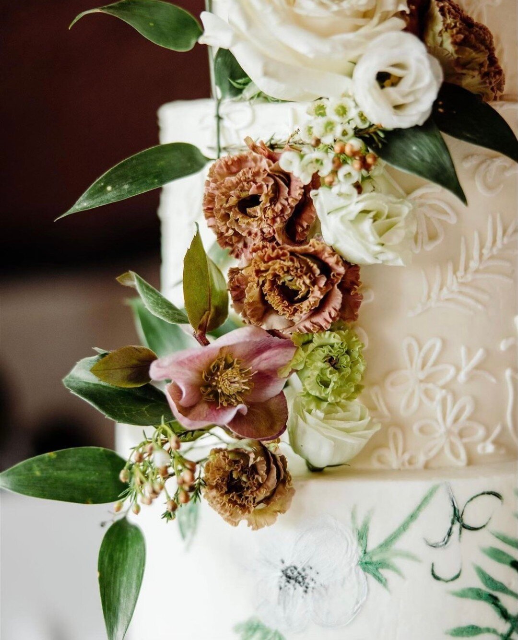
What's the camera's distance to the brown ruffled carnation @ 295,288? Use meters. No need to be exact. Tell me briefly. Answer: Seen from the camera, the brown ruffled carnation @ 295,288 lies at a depth of 0.34 meters.
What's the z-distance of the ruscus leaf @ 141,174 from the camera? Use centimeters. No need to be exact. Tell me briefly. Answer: The estimated depth of the ruscus leaf @ 141,174 from the camera is 38 centimeters.
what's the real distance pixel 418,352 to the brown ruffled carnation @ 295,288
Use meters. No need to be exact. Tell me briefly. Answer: The 3D distance between pixel 418,352 and the brown ruffled carnation @ 295,288 comes to 0.06 meters.
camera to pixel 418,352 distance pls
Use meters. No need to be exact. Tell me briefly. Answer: In this image, the depth of pixel 418,352 is roughly 0.36 meters.
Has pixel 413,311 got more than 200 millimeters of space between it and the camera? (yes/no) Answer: Yes
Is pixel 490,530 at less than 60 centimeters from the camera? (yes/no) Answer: Yes
